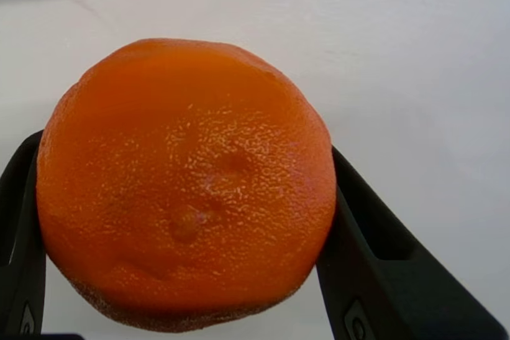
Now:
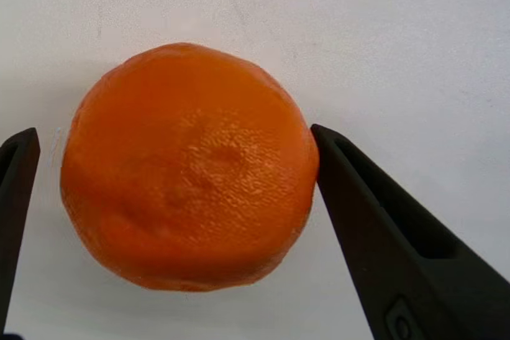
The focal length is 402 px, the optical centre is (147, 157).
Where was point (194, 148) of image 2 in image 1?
moved
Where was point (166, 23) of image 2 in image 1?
[47, 50]
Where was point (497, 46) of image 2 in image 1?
[347, 4]
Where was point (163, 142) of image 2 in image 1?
moved
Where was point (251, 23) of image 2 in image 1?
[120, 33]
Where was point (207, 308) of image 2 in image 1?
hidden
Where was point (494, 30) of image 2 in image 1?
out of view
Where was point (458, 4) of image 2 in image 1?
out of view
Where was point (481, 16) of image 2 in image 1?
out of view
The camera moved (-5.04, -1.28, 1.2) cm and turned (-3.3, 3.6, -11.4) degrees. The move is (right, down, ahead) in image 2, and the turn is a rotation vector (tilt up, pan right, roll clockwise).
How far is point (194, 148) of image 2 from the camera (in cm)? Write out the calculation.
Same point in image 1: it moved, so can't triangulate
Depth: about 8.9 cm
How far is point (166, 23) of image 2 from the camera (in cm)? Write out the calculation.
Same point in image 1: (47, 50)
Lens distortion: small
With the camera's turn undone = (47, 50) rotated by (3.3, -3.6, 11.4) degrees = (44, 2)
Disparity in x = 44 - 166 = -122 px
Pixels from centre = 44 - 147 = -103 px
Depth = (focal length * move right - pixels from centre * move ahead) / disparity = (402 * (-5.04) - (-103) * 1.2) / (-122) = (-2026.08 - (-123.6)) / (-122) = -1902.48 / (-122) = 15.6 cm
